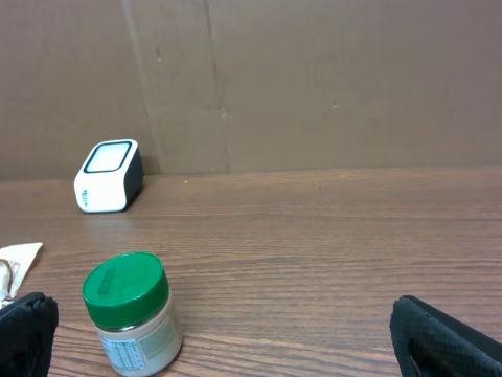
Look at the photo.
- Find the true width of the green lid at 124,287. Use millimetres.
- Roughly 61 mm
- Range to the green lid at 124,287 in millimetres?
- Roughly 264 mm
